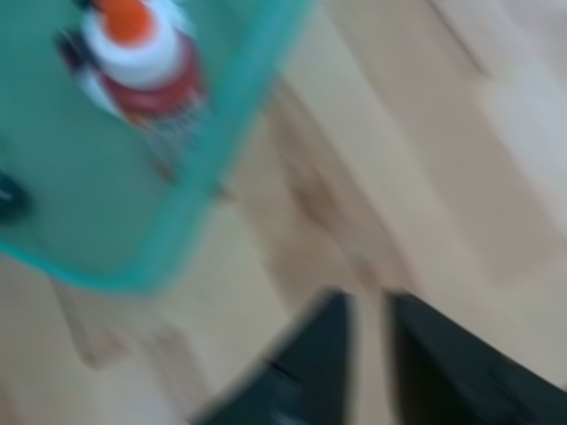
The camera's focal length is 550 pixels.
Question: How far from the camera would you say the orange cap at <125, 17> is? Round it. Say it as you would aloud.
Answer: Seventeen centimetres.

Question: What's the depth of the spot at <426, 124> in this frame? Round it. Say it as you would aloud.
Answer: Twenty-seven centimetres.

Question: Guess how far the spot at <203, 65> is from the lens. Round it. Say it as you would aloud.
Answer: Twenty-nine centimetres.

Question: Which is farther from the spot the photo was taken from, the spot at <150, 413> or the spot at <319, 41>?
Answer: The spot at <319, 41>.

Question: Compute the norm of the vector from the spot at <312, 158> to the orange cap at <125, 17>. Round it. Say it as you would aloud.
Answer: Twelve centimetres.

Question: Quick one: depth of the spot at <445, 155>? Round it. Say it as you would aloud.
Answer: Twenty-seven centimetres.

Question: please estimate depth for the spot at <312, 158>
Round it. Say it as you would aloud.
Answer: Twenty-seven centimetres.

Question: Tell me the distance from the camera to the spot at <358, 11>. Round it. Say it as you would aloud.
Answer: Thirty centimetres.

